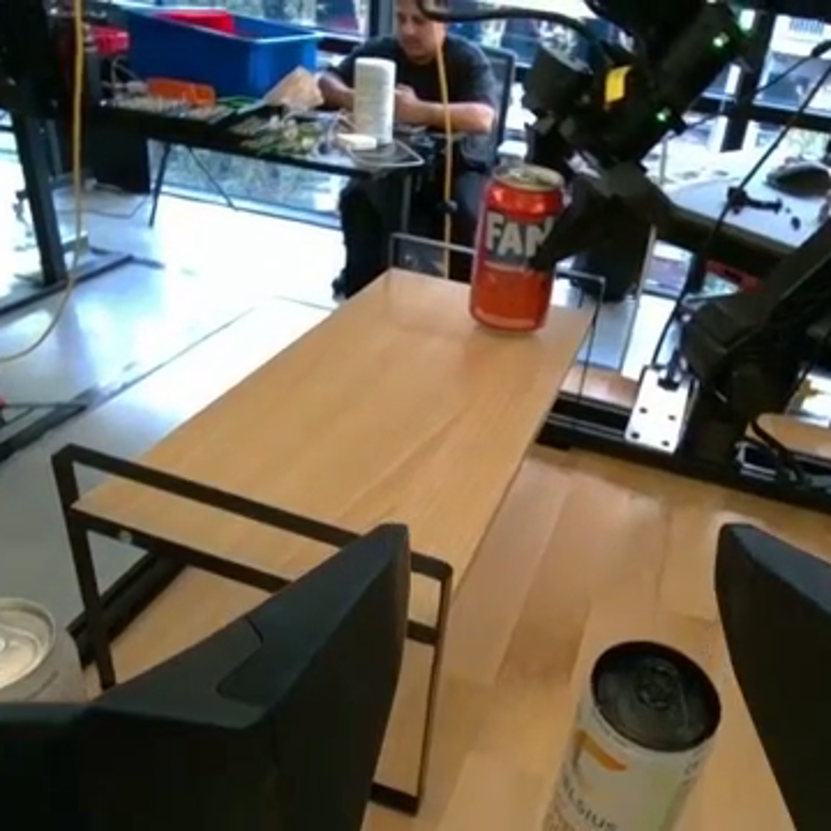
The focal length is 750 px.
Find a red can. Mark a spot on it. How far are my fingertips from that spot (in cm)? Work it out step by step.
Where the fingertips would meet: pixel (560, 554), depth ≈ 11.0 cm
Red can: pixel (522, 195), depth ≈ 54.6 cm
Forward = object depth - fingertip depth = 54.6 - 11.0 = 43.6 cm
Right of the fingertips ≈ 1.3 cm
Down from the fingertips ≈ -18.6 cm
Total distance = sqrt(forward^2 + right^2 + down^2) = sqrt(43.6^2 + 1.3^2 + (-18.6)^2) = 47.4 cm
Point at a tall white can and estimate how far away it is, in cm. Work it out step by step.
Pixel: (647, 725)
Opposite edges: (572, 728), (702, 768)
Span in the image = sqrt((702 - 572)^2 + (768 - 728)^2) = 136 px
True span ≈ 5.3 cm
Depth = focal length * true span / span in the image = 750 * 5.3 / 136 = 29.2 cm
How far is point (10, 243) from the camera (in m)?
3.056
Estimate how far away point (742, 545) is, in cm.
9.7
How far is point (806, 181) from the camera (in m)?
1.116
